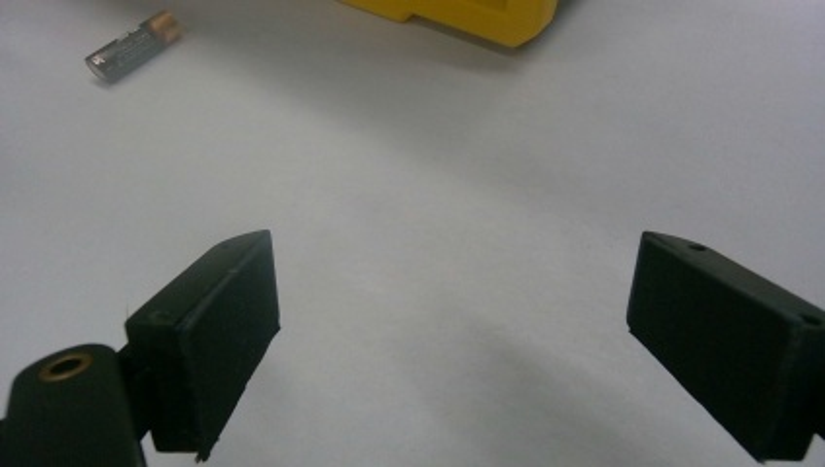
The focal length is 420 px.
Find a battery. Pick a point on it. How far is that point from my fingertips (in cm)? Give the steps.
Where the fingertips would meet: pixel (445, 257), depth ~ 11.2 cm
Battery: pixel (127, 53), depth ~ 21.2 cm
Ahead = object depth - fingertip depth = 21.2 - 11.2 = 10.0 cm
Right of the fingertips ~ -15.3 cm
Down from the fingertips ~ -9.8 cm
Straight-line distance = sqrt(ahead**2 + right**2 + down**2) = sqrt(10.0**2 + (-15.3)**2 + (-9.8)**2) = 20.7 cm
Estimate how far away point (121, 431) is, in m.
0.048
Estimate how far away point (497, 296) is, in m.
0.140
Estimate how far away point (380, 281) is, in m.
0.145
